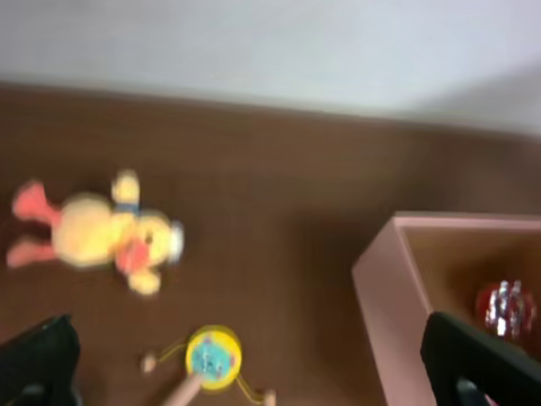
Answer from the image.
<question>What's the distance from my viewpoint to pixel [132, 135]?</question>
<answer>0.480 m</answer>
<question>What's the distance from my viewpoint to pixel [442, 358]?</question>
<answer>0.089 m</answer>
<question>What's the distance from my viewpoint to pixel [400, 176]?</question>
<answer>0.534 m</answer>
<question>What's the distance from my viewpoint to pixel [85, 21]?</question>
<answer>0.460 m</answer>
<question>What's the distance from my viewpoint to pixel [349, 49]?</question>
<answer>0.527 m</answer>
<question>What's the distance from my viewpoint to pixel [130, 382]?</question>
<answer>0.304 m</answer>
